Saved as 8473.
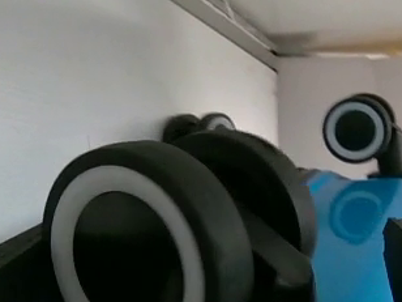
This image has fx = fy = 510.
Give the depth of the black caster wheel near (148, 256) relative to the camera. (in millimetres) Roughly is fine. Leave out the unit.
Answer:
104
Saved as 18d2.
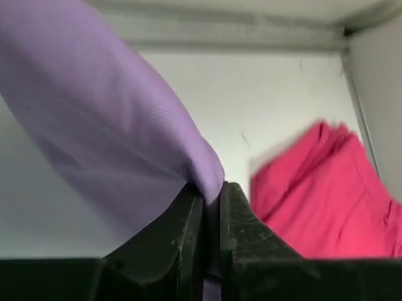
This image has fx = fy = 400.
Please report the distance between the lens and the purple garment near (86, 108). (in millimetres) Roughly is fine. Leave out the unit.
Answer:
148
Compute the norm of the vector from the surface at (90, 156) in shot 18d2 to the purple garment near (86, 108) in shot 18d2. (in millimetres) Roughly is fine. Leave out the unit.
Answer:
27
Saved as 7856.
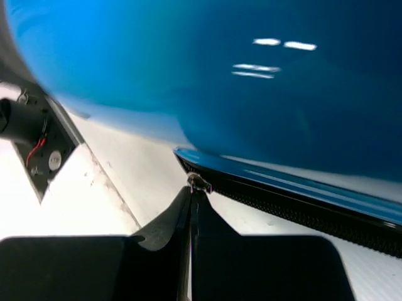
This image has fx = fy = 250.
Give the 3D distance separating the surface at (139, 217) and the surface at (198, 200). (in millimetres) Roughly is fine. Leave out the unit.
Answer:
205
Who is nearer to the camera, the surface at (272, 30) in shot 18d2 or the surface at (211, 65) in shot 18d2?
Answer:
surface at (211, 65) in shot 18d2
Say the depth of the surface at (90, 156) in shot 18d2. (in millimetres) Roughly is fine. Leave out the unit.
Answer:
167
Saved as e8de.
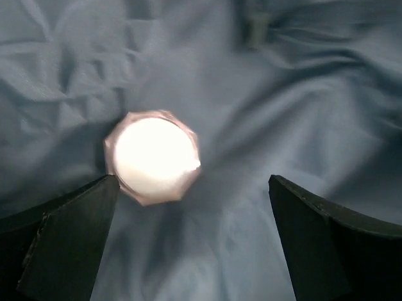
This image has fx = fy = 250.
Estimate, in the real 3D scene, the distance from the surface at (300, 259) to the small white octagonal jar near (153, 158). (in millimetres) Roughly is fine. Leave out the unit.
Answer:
106
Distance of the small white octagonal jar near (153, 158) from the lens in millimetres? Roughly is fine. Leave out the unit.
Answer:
169
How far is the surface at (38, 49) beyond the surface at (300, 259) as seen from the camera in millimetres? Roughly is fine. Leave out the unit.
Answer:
62
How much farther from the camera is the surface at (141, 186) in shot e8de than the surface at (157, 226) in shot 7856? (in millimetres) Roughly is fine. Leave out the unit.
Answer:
88
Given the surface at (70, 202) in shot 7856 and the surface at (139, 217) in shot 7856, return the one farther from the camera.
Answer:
surface at (70, 202) in shot 7856
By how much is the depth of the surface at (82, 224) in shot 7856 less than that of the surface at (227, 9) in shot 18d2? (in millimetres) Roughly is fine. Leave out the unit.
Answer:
201
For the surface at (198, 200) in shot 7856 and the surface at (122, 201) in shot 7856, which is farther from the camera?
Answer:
surface at (122, 201) in shot 7856
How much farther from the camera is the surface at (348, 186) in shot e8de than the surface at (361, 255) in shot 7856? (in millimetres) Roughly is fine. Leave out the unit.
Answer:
36
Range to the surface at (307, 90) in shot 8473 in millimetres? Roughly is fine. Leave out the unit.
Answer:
842
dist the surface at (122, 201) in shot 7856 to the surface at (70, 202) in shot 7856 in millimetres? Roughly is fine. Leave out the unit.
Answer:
97
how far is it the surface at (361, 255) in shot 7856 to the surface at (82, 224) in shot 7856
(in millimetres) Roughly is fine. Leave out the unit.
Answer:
317
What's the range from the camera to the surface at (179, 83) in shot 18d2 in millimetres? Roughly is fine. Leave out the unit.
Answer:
471
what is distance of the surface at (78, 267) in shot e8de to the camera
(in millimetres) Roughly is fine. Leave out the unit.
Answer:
103
